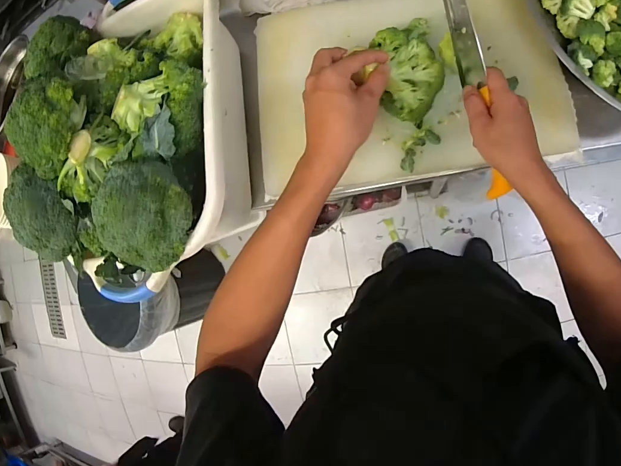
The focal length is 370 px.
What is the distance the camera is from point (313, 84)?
0.340 meters

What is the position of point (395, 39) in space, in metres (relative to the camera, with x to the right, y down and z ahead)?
(0.098, -0.236, 0.395)

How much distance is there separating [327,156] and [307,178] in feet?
0.091

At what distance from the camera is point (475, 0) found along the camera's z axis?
1.386 feet

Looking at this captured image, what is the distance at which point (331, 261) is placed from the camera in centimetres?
142.6

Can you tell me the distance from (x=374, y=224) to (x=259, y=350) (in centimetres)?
106.0

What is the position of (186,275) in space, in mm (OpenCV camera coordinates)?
(-440, 153, 1240)

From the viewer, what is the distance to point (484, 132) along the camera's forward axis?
0.339 m

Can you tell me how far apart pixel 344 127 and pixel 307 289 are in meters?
1.185

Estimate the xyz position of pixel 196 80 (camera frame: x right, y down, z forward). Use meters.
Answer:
(-0.141, -0.174, 0.395)

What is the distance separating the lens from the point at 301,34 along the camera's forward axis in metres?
0.508

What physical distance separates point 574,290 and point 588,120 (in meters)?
0.311

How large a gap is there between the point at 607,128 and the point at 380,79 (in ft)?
1.351

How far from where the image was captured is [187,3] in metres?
0.447

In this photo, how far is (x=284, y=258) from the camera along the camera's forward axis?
34.8cm

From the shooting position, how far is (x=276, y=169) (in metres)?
0.530

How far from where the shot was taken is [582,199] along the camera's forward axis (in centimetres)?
112.4
